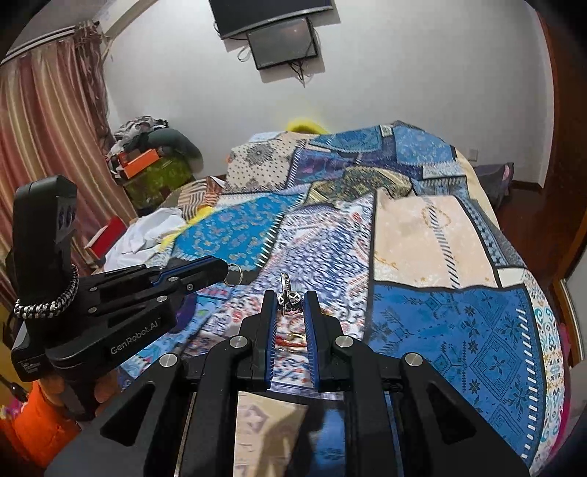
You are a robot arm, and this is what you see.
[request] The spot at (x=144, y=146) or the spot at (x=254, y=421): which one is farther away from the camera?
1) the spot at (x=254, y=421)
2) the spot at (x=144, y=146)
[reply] 2)
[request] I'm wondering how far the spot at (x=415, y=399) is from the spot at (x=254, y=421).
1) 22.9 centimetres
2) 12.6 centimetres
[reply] 2)
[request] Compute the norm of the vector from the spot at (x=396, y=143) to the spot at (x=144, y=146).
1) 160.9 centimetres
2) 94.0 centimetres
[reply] 1)
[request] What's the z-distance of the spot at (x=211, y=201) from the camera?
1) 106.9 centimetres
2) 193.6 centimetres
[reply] 1)
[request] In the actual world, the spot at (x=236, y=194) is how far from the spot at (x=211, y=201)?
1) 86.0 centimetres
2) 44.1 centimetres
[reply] 2)
